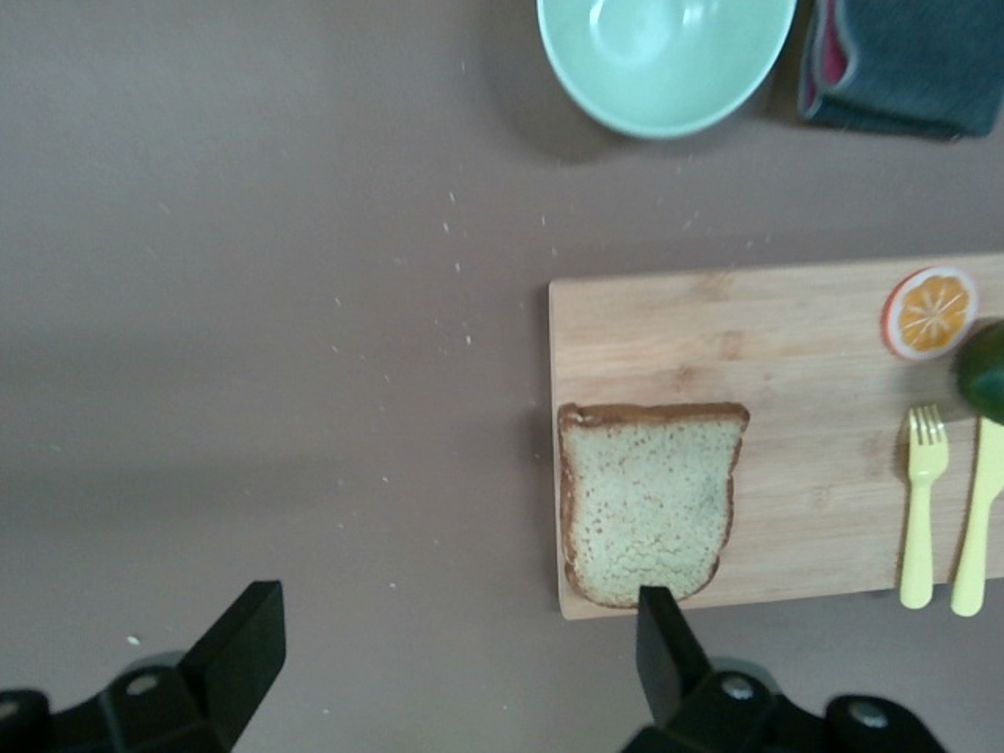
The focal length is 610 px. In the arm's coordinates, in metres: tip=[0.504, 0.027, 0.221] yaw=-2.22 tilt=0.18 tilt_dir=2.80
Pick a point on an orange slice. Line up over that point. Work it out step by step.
Orange slice: pixel (929, 314)
Going straight down, the gripper lands at: (464, 373)
Gap right in the image ≈ 0.282 m
Gap up in the image ≈ 0.036 m
Image right, in the arm's axes = (cos(yaw), sin(yaw)) = (cos(-2.22), sin(-2.22)) = (-0.605, -0.797)
Image up, in the arm's axes = (-sin(yaw), cos(yaw)) = (0.797, -0.605)
Move = gap right * image right + gap up * image up = 0.282 * (-0.605, -0.797) + 0.036 * (0.797, -0.605) = (-0.142, -0.247) m
Target = tip + move = (0.504, 0.027) + (-0.142, -0.247) = (0.362, -0.220) m
Length of the move = sqrt((-0.142)^2 + (-0.247)^2) = 0.285 m
Lined up to begin with (within 0.02 m)? 0.285 >= 0.02, so no
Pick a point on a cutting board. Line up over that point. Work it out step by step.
Cutting board: pixel (782, 341)
Going straight down, the gripper lands at: (464, 373)
Gap right in the image ≈ 0.193 m
Gap up in the image ≈ 0.020 m
Image right, in the arm's axes = (cos(yaw), sin(yaw)) = (cos(-2.22), sin(-2.22)) = (-0.605, -0.797)
Image up, in the arm's axes = (-sin(yaw), cos(yaw)) = (0.797, -0.605)
Move = gap right * image right + gap up * image up = 0.193 * (-0.605, -0.797) + 0.020 * (0.797, -0.605) = (-0.101, -0.166) m
Target = tip + move = (0.504, 0.027) + (-0.101, -0.166) = (0.403, -0.139) m
Length of the move = sqrt((-0.101)^2 + (-0.166)^2) = 0.194 m
Lined up to begin with (within 0.02 m)? 0.194 >= 0.02, so no
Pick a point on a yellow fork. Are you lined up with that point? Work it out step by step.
Yellow fork: pixel (929, 440)
Going straight down, the gripper lands at: (464, 373)
Gap right in the image ≈ 0.298 m
Gap up in the image ≈ -0.047 m
Image right, in the arm's axes = (cos(yaw), sin(yaw)) = (cos(-2.22), sin(-2.22)) = (-0.605, -0.797)
Image up, in the arm's axes = (-sin(yaw), cos(yaw)) = (0.797, -0.605)
Move = gap right * image right + gap up * image up = 0.298 * (-0.605, -0.797) + (-0.047) * (0.797, -0.605) = (-0.218, -0.209) m
Target = tip + move = (0.504, 0.027) + (-0.218, -0.209) = (0.286, -0.182) m
Length of the move = sqrt((-0.218)^2 + (-0.209)^2) = 0.302 m
Lined up (within 0.02 m)? 0.302 >= 0.02, so no
